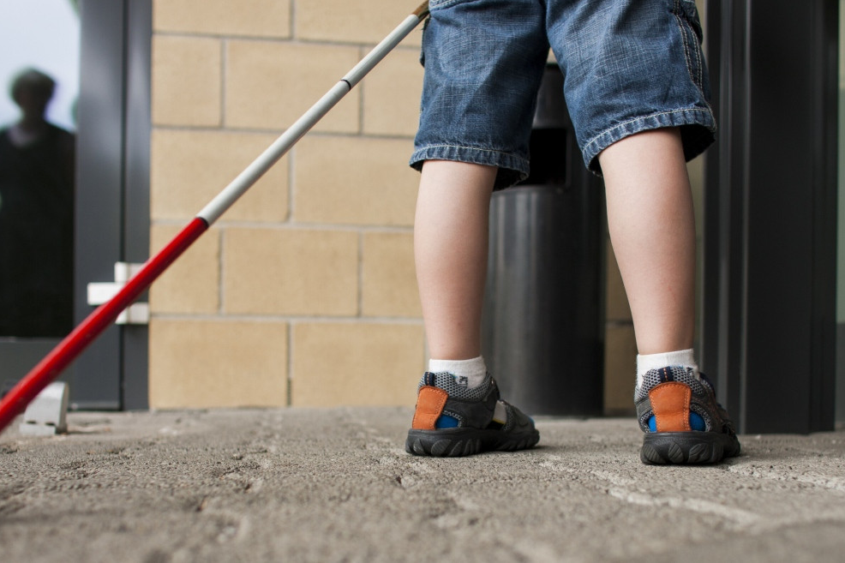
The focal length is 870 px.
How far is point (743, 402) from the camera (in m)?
1.047
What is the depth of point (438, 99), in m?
0.870
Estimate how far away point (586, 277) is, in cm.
119.0
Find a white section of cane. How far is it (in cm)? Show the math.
Location: (307, 119)
Edges: (203, 218), (426, 6)
Size in the image = √((426 − 203)² + (218 − 6)²) = 308 px
Real size ≈ 29.7 cm
Depth = focal length × real size ÷ size in the image = 870 × 29.7 ÷ 308 = 83.9 cm
